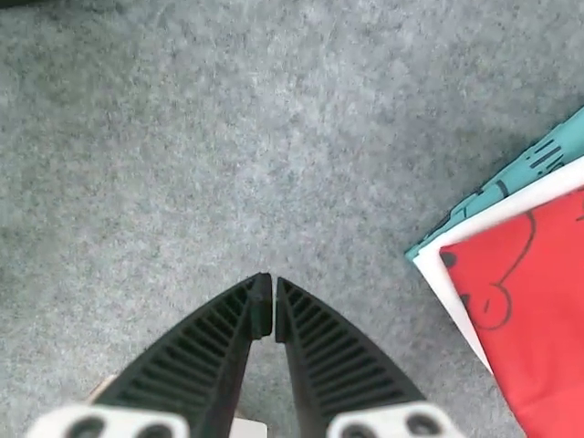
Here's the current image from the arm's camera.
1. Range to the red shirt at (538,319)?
228 mm
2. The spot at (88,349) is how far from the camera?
261 mm
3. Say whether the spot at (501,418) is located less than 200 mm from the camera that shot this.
No
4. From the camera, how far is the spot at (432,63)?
239 mm
